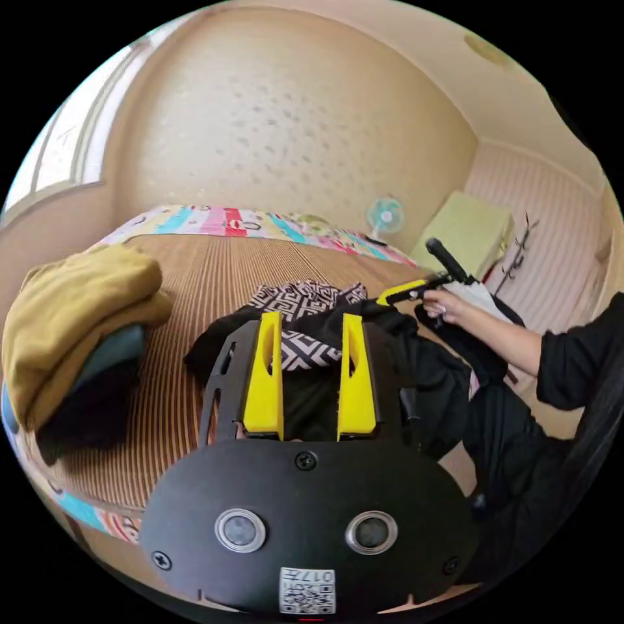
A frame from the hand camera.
Give a pixel on a black-and-white patterned garment, and its distance along the optical axis in centimeters.

x=298, y=298, 42.5 centimetres

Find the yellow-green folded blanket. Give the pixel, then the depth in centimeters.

There isn't a yellow-green folded blanket in this view.

Quick sanity check: the fan more than 200 centimetres out from the camera?

no

